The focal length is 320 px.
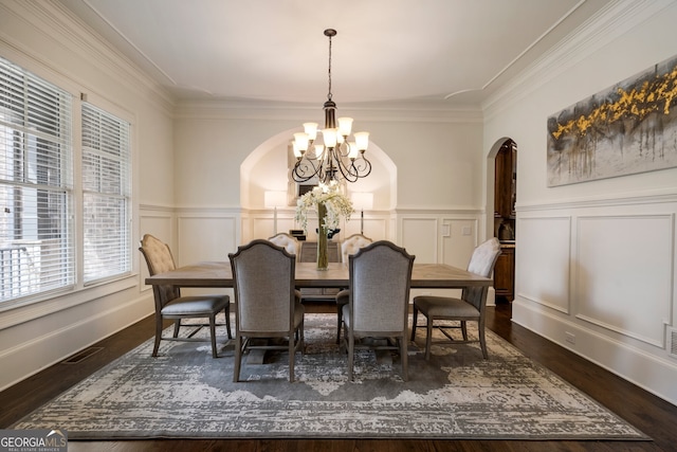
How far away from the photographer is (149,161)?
13.0 feet

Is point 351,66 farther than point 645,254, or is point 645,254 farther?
point 351,66

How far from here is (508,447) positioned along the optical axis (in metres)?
1.64

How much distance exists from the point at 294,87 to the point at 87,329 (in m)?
3.35

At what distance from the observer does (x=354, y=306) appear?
2.29 m

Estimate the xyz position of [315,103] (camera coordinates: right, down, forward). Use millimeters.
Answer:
(-318, -1715, 4461)

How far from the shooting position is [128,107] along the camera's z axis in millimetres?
3531

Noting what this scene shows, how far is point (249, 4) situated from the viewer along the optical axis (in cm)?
241

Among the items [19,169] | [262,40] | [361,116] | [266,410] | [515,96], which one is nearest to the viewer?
[266,410]

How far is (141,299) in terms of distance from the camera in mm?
3754

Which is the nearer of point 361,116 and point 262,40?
point 262,40

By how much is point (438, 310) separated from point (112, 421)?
229 cm

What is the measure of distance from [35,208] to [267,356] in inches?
83.0

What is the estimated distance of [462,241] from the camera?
4.72 meters

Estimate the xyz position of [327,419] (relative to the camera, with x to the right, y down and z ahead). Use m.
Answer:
(-0.06, 1.11, 1.83)

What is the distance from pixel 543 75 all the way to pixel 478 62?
0.68 m

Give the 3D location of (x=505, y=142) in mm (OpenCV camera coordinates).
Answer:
(2460, -1234, 4711)

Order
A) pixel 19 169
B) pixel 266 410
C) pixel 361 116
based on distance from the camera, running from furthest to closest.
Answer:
pixel 361 116
pixel 19 169
pixel 266 410

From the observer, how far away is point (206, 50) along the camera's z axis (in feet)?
10.2

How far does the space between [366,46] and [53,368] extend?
374cm

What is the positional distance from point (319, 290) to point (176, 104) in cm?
335

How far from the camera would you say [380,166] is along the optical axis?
5.40 m

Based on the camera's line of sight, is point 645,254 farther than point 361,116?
No
